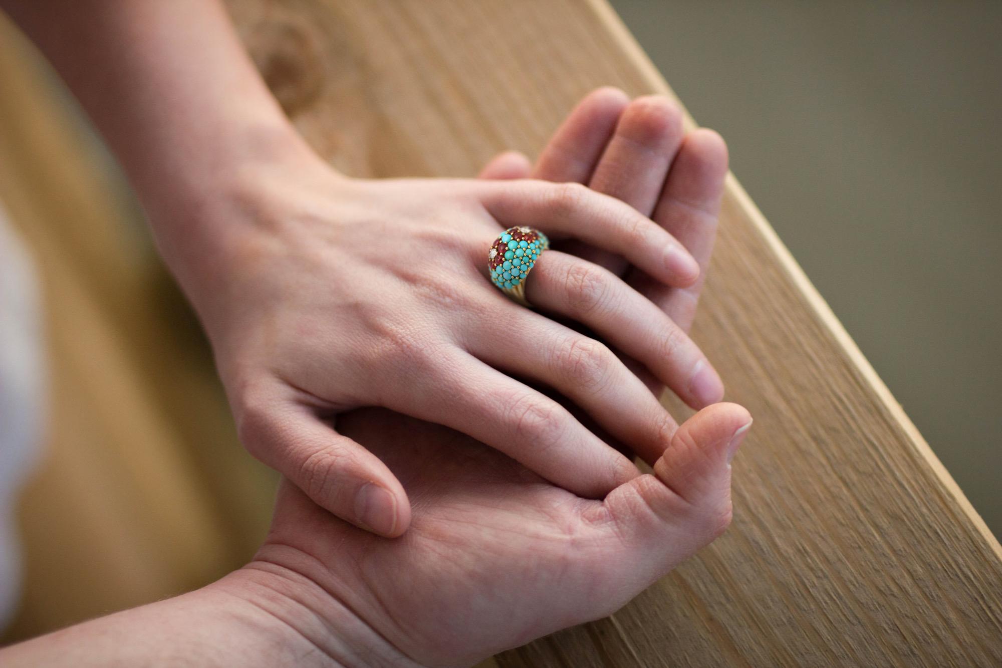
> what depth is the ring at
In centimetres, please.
27.3 cm.
